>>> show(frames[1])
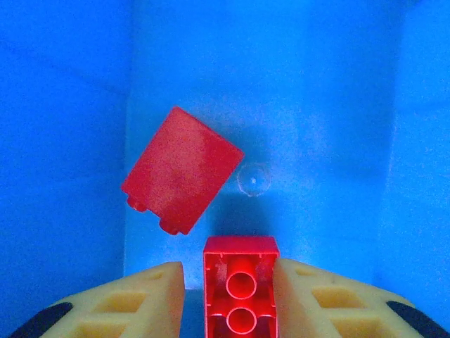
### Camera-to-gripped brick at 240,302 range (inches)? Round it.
Approx. 4 inches.

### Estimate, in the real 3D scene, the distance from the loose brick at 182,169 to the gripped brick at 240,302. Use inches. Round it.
Approx. 2 inches.

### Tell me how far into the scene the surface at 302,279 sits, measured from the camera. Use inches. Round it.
Approx. 3 inches.

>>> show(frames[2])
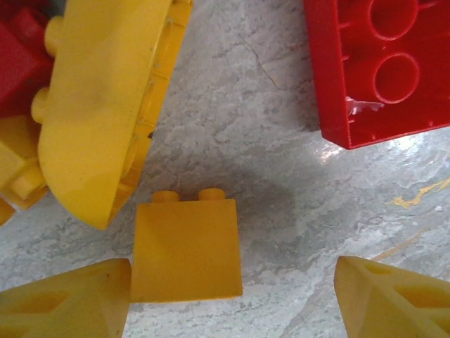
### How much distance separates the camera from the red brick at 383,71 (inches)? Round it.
Approx. 3 inches.

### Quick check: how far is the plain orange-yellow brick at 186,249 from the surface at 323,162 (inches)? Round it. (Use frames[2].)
Approx. 2 inches.

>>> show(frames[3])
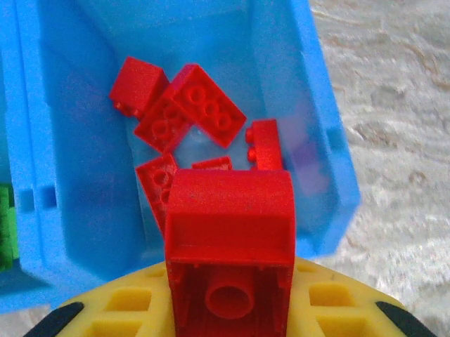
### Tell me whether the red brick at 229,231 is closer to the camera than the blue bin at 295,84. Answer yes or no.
Yes.

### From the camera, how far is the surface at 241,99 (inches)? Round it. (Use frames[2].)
Approx. 4 inches.

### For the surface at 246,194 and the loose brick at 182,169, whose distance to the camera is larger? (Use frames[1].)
The surface at 246,194.

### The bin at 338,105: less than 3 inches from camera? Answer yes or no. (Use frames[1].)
No.

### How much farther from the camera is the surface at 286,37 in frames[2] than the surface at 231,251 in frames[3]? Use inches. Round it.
1 inch.

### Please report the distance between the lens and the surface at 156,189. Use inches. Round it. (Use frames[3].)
Approx. 9 inches.

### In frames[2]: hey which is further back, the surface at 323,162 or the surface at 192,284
The surface at 323,162.

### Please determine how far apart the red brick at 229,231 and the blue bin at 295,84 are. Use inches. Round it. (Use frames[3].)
Approx. 5 inches.

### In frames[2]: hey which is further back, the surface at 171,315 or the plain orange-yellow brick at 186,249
The surface at 171,315.

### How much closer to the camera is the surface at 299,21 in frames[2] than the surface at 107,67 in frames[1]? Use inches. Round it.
1 inch.

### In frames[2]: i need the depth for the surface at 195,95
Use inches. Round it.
Approx. 4 inches.

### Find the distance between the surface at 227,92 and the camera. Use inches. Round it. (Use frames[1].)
Approx. 5 inches.

